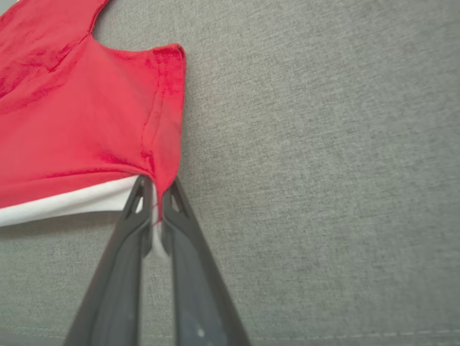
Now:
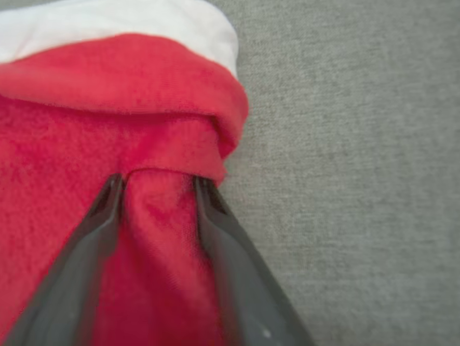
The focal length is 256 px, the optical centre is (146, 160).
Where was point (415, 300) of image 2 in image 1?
out of view
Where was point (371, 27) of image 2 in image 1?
out of view
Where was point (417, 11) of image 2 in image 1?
out of view
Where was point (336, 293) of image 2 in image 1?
[178, 1]
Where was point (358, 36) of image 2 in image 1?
out of view
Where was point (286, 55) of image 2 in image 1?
out of view
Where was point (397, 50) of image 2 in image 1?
out of view
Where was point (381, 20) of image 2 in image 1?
out of view
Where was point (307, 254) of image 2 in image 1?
out of view
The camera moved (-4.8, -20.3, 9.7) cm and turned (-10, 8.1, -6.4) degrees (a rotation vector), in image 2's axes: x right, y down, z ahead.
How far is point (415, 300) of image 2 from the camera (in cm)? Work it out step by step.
Match in image 1: out of view, so can't triangulate
Estimated depth ≈ 7.6 cm
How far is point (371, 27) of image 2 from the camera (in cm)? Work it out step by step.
Match in image 1: out of view, so can't triangulate
Estimated depth ≈ 10.2 cm
